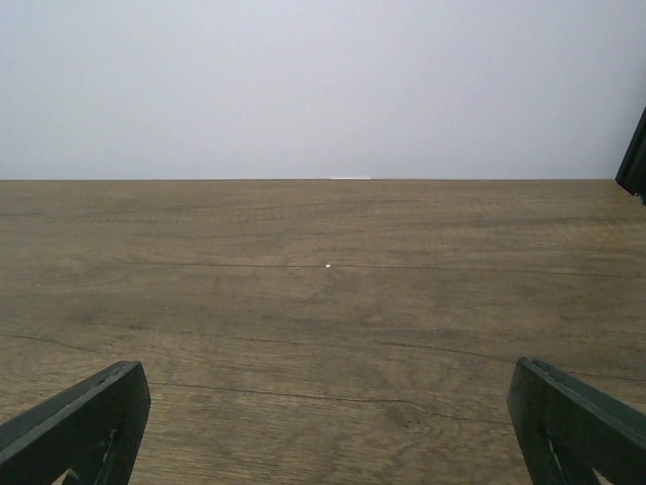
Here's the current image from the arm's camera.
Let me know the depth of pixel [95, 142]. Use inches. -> Around 19.9 inches.
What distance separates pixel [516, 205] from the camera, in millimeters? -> Depth: 400 millimeters.
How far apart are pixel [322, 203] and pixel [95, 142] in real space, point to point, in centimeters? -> They're about 31.7 centimeters apart.
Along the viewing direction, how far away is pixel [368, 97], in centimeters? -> I'd estimate 44.3 centimeters.
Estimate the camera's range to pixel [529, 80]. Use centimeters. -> Looks like 41.8 centimeters.
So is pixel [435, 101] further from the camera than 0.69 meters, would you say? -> No.
